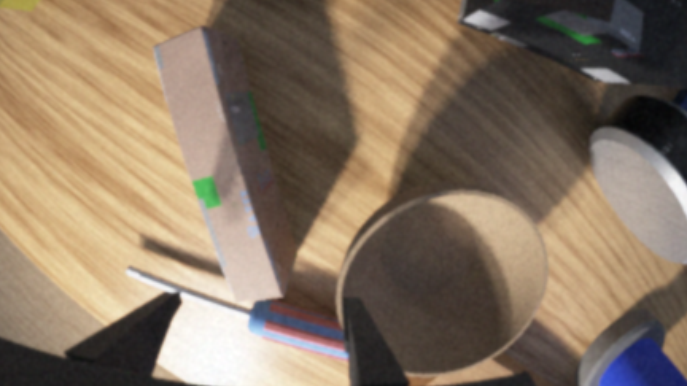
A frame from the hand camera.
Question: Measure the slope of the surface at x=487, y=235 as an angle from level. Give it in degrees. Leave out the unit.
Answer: 46

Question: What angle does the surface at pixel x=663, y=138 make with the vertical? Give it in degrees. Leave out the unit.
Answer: 32

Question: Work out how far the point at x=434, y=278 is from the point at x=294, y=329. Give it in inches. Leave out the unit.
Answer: 3.2

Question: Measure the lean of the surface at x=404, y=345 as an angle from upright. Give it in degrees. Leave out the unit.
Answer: 15

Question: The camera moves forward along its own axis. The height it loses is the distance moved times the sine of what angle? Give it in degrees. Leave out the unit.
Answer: 73

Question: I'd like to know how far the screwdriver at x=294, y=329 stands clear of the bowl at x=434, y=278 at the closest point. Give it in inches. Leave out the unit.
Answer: 0.7

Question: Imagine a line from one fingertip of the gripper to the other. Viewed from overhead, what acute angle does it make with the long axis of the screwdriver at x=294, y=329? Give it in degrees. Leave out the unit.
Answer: 16

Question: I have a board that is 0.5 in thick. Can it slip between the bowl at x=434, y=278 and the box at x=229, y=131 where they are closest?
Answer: Yep

